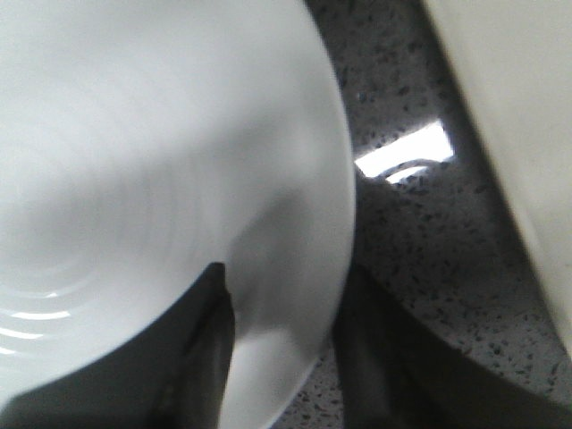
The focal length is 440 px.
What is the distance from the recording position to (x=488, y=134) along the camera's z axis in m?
0.104

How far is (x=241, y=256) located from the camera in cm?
11.8

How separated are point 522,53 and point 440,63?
19 mm

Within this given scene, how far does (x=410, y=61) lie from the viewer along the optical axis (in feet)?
0.360

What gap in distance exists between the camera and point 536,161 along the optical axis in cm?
11.1

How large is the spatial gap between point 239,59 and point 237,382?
0.287 feet

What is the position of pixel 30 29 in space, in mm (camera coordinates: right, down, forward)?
(-62, -40, 108)

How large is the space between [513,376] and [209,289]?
9.2cm

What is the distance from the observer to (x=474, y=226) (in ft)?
0.386

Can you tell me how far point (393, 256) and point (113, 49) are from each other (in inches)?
3.56

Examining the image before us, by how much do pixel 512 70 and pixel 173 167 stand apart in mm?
88

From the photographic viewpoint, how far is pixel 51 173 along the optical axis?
0.115 m

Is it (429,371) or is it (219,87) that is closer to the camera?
(429,371)

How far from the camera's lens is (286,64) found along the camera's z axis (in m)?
0.107

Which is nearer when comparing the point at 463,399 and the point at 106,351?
the point at 463,399

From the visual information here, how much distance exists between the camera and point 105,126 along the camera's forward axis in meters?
0.113

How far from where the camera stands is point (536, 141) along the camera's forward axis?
11.0cm

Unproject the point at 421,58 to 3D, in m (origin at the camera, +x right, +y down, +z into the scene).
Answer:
(0.033, -0.034, 0.109)

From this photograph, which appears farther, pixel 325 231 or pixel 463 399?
pixel 325 231

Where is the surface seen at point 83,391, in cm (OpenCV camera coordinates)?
(-2.8, 2.7, 6.0)

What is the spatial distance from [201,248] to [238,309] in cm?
2.0
